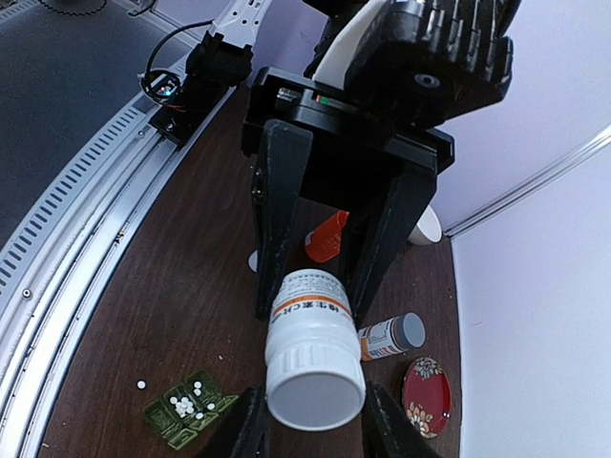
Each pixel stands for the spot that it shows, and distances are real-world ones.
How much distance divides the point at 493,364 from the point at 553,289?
217 mm

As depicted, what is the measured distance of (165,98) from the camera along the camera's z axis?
46.6 centimetres

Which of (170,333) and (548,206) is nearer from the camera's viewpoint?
(170,333)

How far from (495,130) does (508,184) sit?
18.7 centimetres

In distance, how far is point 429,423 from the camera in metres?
0.491

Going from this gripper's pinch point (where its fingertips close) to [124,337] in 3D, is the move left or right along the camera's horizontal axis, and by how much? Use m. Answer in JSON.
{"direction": "left", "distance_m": 0.202}

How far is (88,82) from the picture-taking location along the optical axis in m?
0.389

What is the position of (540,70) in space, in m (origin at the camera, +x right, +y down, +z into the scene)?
(0.503, -0.341, 0.525)

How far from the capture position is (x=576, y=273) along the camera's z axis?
1.779 feet

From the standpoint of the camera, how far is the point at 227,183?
1.586ft

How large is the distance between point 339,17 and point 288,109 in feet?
0.318

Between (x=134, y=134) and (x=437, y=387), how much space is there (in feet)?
2.265

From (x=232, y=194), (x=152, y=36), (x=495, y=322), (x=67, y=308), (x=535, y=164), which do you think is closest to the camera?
(x=67, y=308)

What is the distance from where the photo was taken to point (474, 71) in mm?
61

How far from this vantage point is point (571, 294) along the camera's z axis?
0.532 meters

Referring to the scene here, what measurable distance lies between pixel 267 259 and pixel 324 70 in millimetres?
84

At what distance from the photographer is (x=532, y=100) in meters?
0.583

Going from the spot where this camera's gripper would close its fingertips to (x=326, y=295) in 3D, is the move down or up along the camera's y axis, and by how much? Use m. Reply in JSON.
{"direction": "up", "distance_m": 0.030}

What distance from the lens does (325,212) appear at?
590 millimetres

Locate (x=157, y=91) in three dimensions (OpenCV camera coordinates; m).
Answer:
(-0.257, -0.227, 0.470)

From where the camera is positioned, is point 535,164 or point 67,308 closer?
point 67,308

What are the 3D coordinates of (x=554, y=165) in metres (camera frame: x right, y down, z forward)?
(0.652, -0.163, 0.685)

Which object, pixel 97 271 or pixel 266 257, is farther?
pixel 97 271

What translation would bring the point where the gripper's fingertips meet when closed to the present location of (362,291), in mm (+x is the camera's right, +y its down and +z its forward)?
(20, -28, 37)

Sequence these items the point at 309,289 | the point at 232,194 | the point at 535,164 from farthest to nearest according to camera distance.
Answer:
the point at 535,164
the point at 232,194
the point at 309,289

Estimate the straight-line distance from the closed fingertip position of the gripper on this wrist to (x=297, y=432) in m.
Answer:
0.343

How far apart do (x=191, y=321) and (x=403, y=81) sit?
35.5 cm
